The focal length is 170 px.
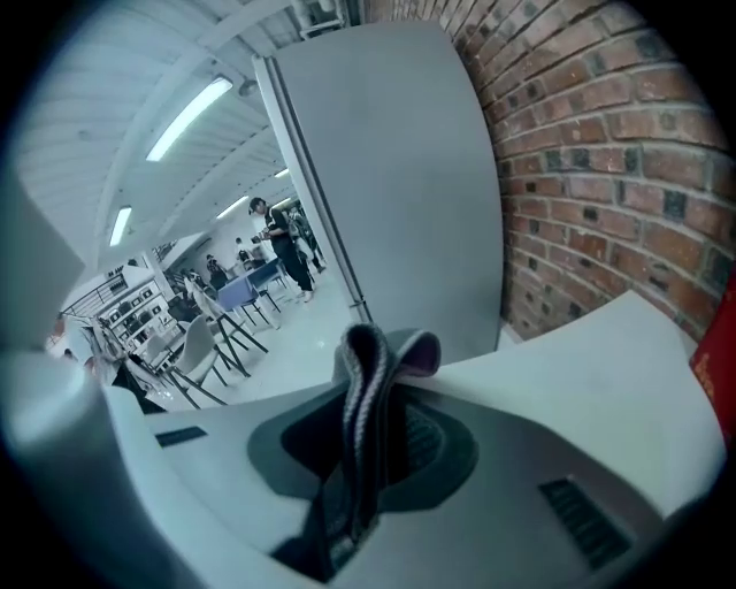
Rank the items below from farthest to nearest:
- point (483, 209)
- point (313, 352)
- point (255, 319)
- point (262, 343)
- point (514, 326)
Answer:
1. point (255, 319)
2. point (262, 343)
3. point (313, 352)
4. point (514, 326)
5. point (483, 209)

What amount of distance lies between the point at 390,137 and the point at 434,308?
0.526 m

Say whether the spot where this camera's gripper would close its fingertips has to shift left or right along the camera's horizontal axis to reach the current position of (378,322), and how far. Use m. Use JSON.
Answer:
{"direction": "right", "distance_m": 0.036}

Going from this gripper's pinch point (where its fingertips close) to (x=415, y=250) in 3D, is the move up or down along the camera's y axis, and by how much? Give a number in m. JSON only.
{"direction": "up", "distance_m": 0.185}

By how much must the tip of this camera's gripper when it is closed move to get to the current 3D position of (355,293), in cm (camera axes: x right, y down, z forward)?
(-3.9, -6.0, 42.9)

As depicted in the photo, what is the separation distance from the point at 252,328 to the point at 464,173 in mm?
3000

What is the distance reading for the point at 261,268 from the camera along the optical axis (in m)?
2.042

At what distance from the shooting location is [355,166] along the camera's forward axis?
1.217 ft

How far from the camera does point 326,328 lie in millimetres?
1828

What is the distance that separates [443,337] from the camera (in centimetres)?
64.6

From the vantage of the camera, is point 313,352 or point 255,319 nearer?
point 313,352

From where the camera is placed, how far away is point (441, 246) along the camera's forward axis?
47.6 cm

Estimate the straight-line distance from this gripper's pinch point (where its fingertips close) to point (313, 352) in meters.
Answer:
1.617

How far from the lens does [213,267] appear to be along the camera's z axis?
9.364 feet

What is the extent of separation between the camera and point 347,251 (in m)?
0.475

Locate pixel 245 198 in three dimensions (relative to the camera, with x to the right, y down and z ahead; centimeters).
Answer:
(-286.1, -224.0, 315.1)

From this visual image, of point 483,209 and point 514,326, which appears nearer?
point 483,209

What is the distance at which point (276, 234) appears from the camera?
7.324ft

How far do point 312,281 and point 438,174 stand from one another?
2.738 metres

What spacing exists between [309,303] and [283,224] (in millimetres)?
1235

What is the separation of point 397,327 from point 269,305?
2559 millimetres

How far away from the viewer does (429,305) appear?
1.872ft

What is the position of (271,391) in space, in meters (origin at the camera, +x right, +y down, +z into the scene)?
(-0.841, 0.816, 1.254)

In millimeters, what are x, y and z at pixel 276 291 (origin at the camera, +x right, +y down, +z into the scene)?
(-1968, -95, 3370)

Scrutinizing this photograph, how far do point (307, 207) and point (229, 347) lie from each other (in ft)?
5.570

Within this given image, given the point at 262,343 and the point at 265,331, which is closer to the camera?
the point at 262,343

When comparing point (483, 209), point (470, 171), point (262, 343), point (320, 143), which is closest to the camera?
point (320, 143)
